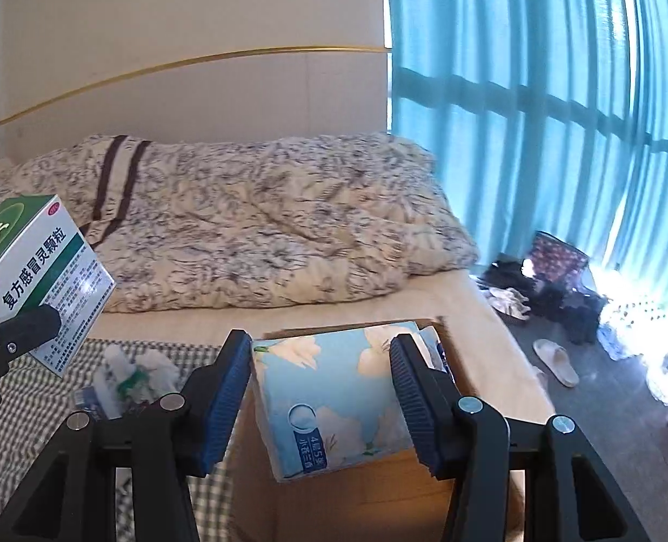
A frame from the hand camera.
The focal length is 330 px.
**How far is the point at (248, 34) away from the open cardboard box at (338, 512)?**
57.3 inches

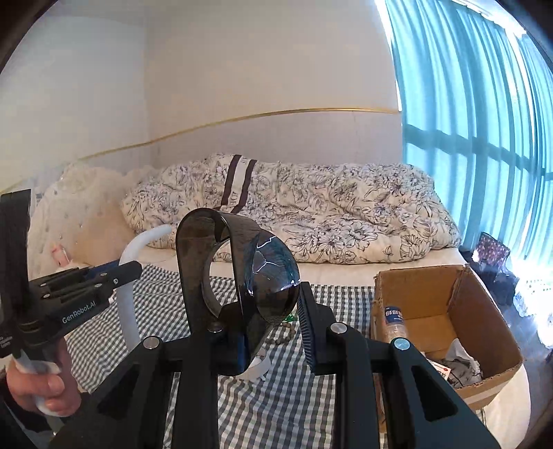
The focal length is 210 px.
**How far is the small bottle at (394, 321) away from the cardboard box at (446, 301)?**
6.3 inches

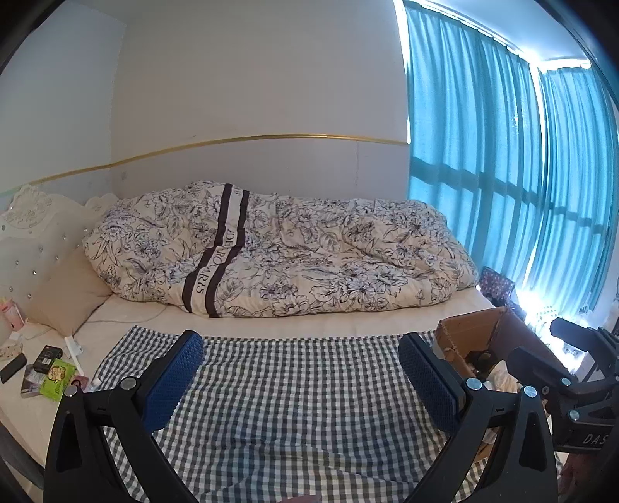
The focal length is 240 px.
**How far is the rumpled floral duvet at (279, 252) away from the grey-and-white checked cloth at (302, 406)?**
24.8 inches

